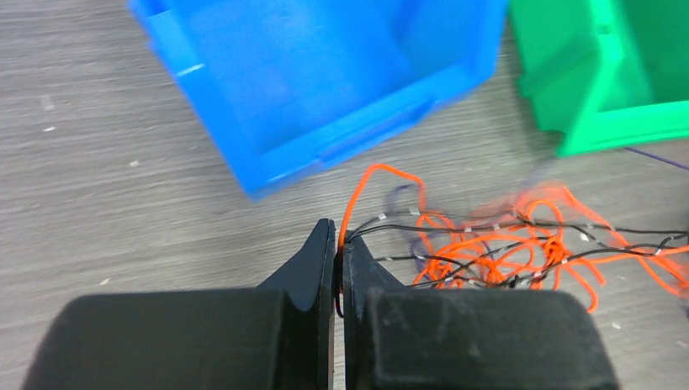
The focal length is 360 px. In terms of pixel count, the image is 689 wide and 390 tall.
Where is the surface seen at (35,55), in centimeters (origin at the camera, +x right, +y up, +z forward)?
(-19.7, 8.9, 23.1)

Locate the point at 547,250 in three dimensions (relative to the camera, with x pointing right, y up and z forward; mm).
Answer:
(139, -38, 246)

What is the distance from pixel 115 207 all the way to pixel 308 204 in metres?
0.117

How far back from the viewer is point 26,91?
22.7cm

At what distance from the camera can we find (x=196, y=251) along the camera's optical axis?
22.2 centimetres

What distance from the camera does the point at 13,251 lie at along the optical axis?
0.691ft

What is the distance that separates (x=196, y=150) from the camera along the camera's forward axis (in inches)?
9.15

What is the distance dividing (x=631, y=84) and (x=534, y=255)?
0.160m

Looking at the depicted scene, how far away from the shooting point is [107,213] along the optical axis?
220 mm

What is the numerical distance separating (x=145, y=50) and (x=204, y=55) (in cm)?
4.0

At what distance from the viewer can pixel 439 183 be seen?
247 mm

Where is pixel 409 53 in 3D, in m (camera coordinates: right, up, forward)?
(0.045, 0.098, 0.250)

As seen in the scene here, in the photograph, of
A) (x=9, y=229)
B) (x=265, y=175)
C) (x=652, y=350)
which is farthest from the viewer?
(x=652, y=350)

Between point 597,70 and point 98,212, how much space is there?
29.7cm

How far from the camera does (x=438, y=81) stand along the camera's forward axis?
0.650 feet

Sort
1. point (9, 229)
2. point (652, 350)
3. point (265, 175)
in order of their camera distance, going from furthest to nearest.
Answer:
1. point (652, 350)
2. point (9, 229)
3. point (265, 175)

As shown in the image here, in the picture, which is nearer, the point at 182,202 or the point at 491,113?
the point at 182,202

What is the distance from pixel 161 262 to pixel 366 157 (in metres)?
0.143

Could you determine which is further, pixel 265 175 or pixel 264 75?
pixel 264 75

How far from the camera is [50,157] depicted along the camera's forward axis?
222mm

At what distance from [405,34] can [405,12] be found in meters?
0.015

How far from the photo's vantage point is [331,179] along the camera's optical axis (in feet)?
0.785
